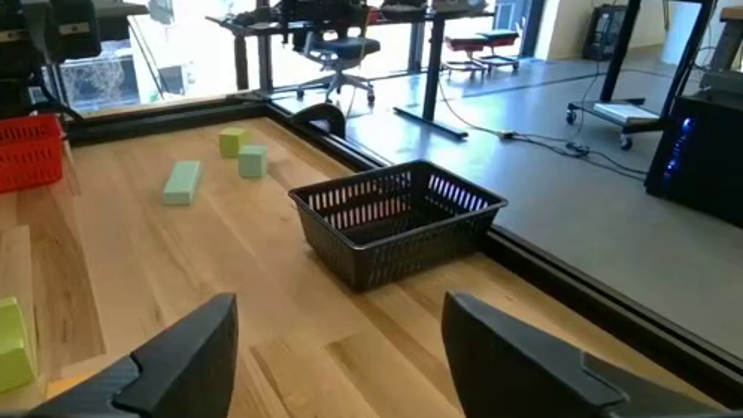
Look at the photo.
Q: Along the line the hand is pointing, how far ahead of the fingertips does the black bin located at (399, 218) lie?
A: 37 cm
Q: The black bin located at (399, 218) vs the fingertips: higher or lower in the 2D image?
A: higher
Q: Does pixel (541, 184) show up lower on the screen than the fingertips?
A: no
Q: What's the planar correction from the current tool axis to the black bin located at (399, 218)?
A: 9 cm to the right and 11 cm down
